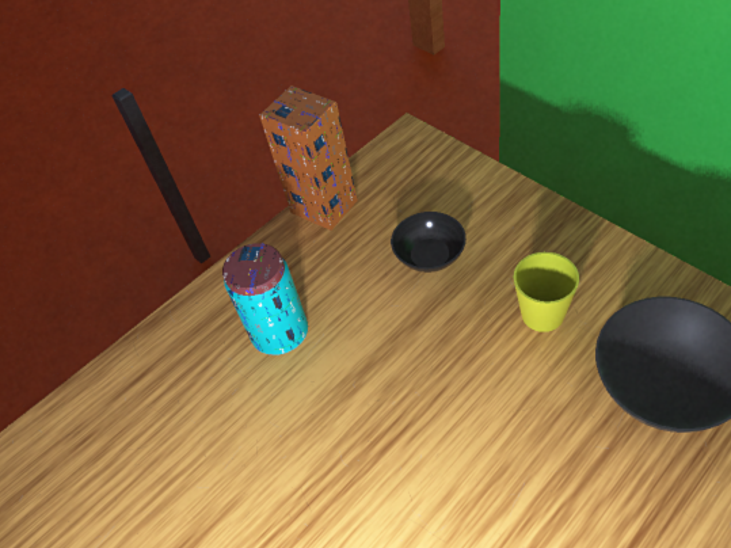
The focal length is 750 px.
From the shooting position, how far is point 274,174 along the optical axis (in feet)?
8.56

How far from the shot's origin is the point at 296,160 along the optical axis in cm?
105.0

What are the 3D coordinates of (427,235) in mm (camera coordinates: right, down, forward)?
(91, -57, 1096)

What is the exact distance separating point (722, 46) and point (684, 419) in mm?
573

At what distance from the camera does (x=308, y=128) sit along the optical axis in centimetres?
99.2

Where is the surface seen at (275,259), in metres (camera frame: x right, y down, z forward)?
(-0.107, -0.017, 0.921)

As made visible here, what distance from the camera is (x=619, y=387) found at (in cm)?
89.1

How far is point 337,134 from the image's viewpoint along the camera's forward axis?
1.05 metres

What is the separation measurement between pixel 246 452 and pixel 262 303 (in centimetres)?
18.4

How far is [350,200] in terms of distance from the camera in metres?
1.15

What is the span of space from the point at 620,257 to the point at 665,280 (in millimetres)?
71

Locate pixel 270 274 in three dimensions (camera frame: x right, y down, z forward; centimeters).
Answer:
(-11.2, 0.1, 90.7)

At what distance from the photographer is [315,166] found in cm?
103.6

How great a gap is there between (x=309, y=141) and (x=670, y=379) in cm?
55.7

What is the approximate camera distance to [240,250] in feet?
3.08

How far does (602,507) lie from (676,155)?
0.70 meters

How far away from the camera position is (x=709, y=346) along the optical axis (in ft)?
2.94
